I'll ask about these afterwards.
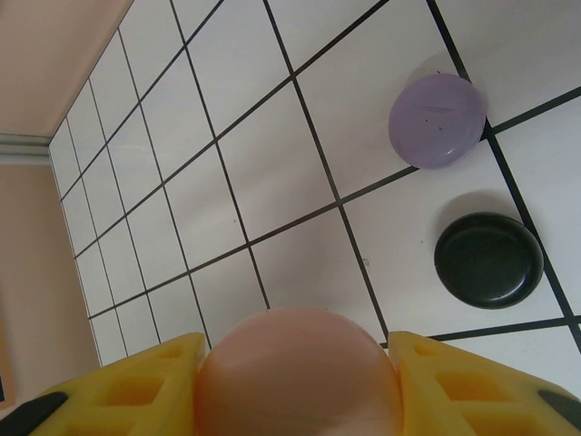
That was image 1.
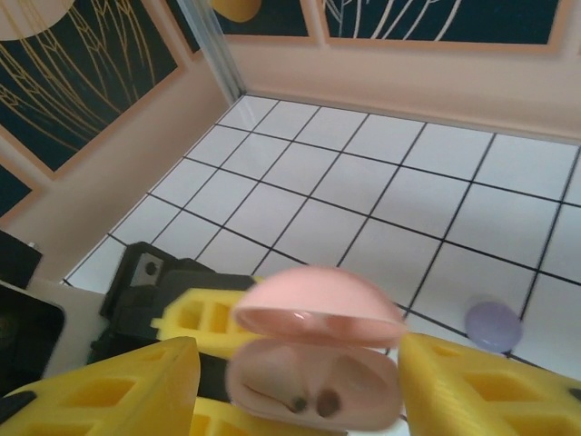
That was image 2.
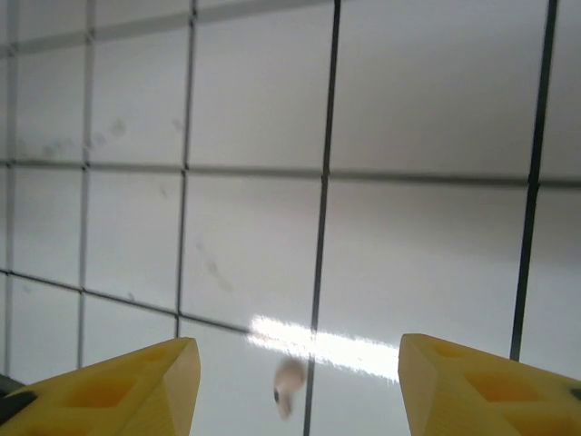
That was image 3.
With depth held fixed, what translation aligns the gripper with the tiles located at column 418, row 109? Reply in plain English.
Aiming the tool tip at the tiles located at column 418, row 109 without moving forward requires 0.062 metres to the right and 0.043 metres up.
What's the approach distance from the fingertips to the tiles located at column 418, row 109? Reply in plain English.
Counting only the direction the gripper points, the tiles located at column 418, row 109 are ahead of the jaw tips by 0.119 metres.
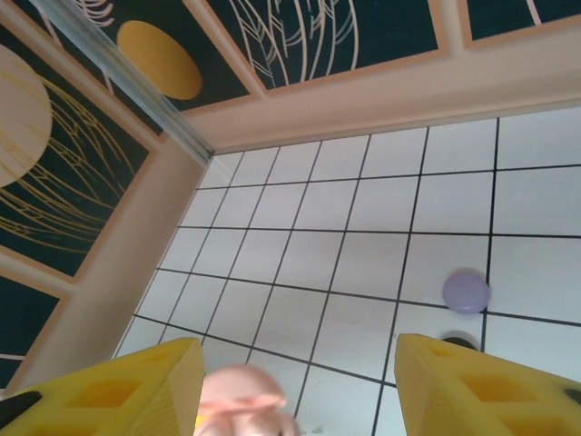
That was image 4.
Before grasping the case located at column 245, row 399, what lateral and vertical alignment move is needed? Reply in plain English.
Aligning the claw with the case located at column 245, row 399 in the gripper's frame takes 0.021 metres to the left and 0.063 metres down.
